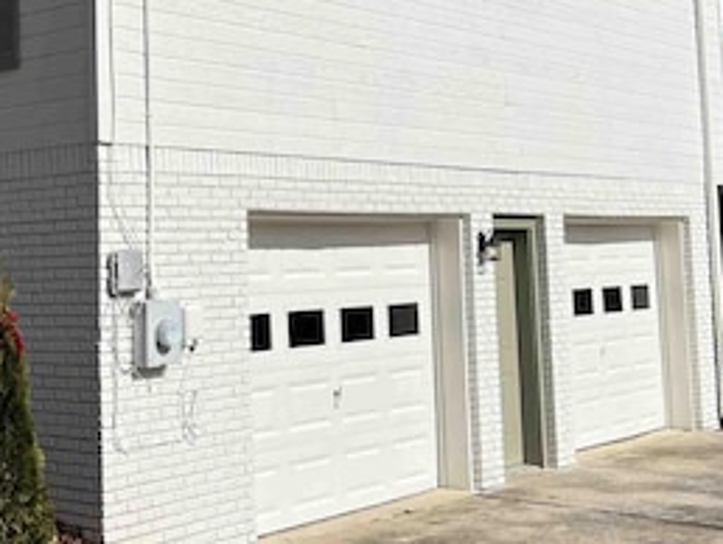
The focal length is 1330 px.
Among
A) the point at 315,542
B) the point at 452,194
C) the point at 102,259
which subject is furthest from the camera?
the point at 452,194

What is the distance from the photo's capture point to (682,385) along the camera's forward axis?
16.3 metres

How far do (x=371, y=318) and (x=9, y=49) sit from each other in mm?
4014

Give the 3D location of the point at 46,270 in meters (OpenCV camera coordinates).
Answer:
(-2.07, 0.00, 8.58)

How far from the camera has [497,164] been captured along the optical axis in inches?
492

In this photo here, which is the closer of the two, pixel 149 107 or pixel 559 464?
pixel 149 107

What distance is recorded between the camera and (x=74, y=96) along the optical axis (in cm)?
840

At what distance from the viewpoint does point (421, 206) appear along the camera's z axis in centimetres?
1142

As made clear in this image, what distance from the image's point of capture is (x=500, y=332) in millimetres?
12865

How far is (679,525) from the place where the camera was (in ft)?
35.0

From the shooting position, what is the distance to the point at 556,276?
1329cm

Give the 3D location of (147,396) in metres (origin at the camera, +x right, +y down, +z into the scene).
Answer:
(-1.38, 0.80, 8.52)

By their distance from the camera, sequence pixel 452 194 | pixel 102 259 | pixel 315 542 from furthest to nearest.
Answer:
1. pixel 452 194
2. pixel 315 542
3. pixel 102 259

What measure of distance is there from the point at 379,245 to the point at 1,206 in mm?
3637

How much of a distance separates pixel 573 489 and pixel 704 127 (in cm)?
613

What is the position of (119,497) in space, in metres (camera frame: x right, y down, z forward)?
(-1.51, 1.41, 8.31)

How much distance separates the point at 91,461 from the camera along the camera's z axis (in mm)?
8273

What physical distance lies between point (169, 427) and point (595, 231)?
7.39 metres

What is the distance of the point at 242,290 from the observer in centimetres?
934

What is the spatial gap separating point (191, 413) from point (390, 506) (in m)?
3.04

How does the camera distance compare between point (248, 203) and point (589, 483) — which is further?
point (589, 483)

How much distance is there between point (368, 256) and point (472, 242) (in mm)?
1137

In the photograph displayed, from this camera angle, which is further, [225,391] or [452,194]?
[452,194]
